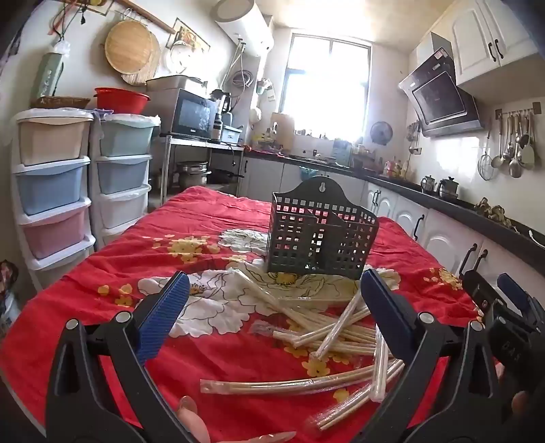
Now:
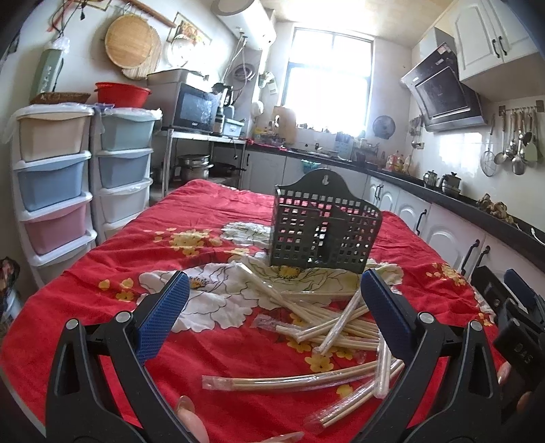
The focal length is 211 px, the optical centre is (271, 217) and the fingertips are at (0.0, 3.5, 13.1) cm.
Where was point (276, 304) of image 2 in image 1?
[274, 310]
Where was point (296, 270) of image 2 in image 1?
[293, 277]
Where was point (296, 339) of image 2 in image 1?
[293, 344]
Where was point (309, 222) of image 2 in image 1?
[306, 229]
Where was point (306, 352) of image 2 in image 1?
[303, 357]
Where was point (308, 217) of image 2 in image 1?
[305, 224]
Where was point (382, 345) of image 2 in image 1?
[379, 350]
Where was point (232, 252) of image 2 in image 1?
[230, 259]
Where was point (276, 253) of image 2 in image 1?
[273, 259]
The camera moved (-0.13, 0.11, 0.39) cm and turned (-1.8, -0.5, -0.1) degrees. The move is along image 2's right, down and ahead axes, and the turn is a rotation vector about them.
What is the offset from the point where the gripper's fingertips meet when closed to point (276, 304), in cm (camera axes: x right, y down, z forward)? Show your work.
Match in image 1: (274, 310)
Lens distortion: small
Corrected for the turn = (274, 310) rotated by (1.8, 0.5, 0.1) degrees = (276, 302)
Shift in y = 302 - 304 = -2 px, too small to triangulate
Depth: about 24.5 cm
Right of the camera: about 0.6 cm
Down from the camera: about 10.8 cm
Offset = (right, down, depth) - fingertips = (0.6, 10.8, 24.5) - (0.0, 3.5, 13.1) = (0.6, 7.3, 11.4) cm
Between the fingers? no
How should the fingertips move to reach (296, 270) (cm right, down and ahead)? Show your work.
Match in image 1: (293, 277)
Lens distortion: small
Corrected for the turn = (293, 277) rotated by (1.8, 0.5, 0.1) degrees = (295, 270)
Shift in x = 295 - 296 = -1 px, too small to triangulate
Depth: about 30.9 cm
Right of the camera: about 3.8 cm
Down from the camera: about 8.0 cm
Offset = (right, down, depth) - fingertips = (3.8, 8.0, 30.9) - (0.0, 3.5, 13.1) = (3.8, 4.5, 17.8) cm
Between the fingers? no
